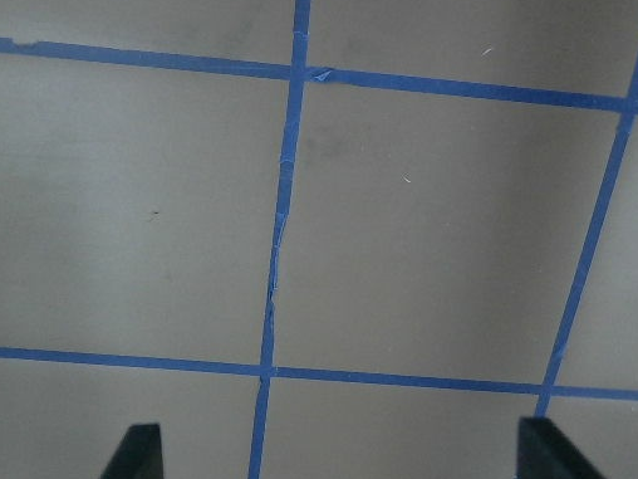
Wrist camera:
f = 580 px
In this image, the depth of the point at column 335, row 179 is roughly 16.6 in.
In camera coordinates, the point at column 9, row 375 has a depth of 18.2 in.
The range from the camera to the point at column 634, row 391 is 20.0 in.
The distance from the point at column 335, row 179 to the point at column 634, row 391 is 12.6 in.
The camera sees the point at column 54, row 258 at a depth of 16.9 in.
